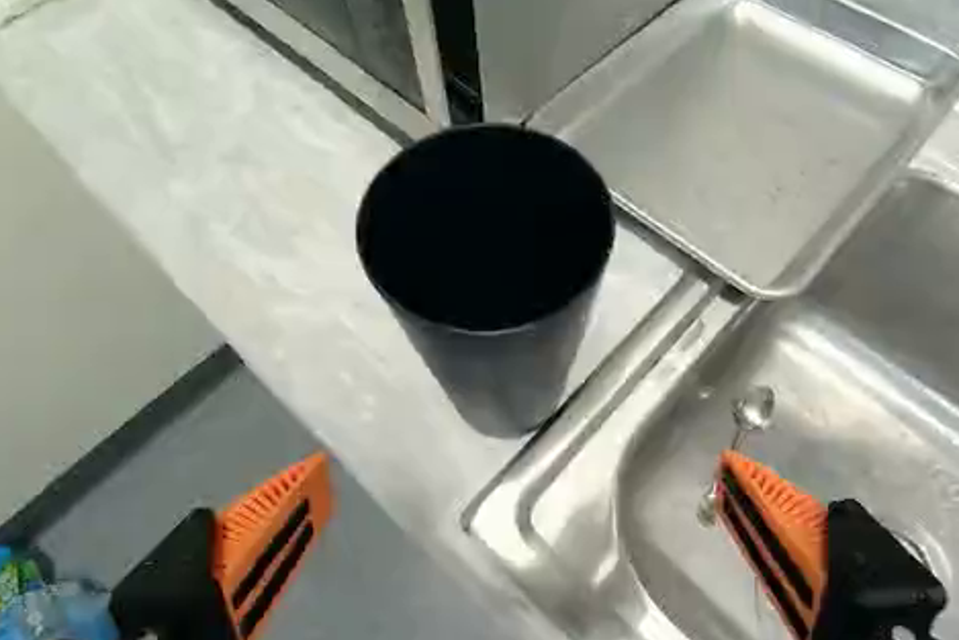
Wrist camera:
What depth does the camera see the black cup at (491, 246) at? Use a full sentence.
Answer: Looking through the camera, the black cup at (491, 246) is about 235 mm away.
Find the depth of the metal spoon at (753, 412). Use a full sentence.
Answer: The camera sees the metal spoon at (753, 412) at a depth of 515 mm.
